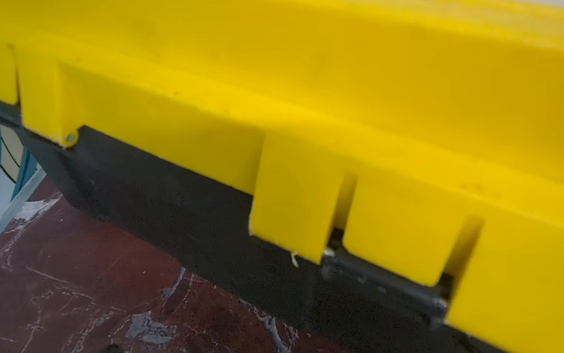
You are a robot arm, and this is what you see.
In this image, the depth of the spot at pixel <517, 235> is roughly 6.2 cm.
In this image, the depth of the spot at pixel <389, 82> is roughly 6.9 cm.
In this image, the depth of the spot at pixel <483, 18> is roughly 5.9 cm.
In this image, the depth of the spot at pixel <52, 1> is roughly 10.7 cm.
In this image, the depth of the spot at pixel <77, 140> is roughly 12.5 cm.
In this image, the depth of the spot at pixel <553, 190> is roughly 6.3 cm.
